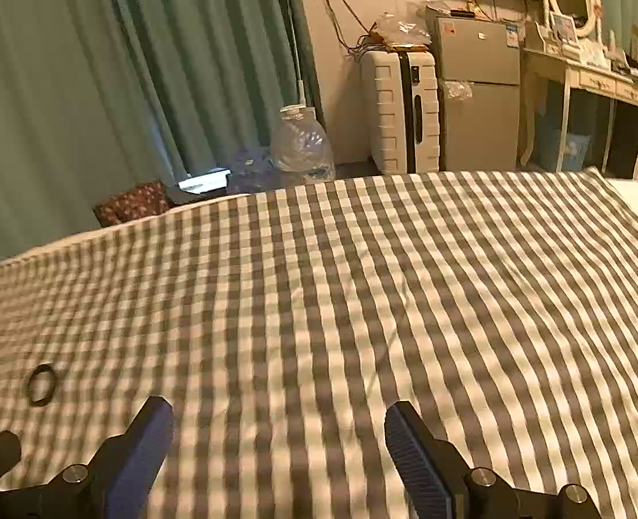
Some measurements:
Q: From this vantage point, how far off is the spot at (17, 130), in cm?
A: 77.0 centimetres
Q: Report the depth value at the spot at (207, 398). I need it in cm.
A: 19.5 centimetres
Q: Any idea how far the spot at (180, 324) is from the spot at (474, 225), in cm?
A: 25.1 centimetres
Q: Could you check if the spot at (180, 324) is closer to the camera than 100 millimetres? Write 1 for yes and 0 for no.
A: 0
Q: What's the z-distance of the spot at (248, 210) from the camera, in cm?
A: 32.8 centimetres
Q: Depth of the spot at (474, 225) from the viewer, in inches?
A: 11.2 inches
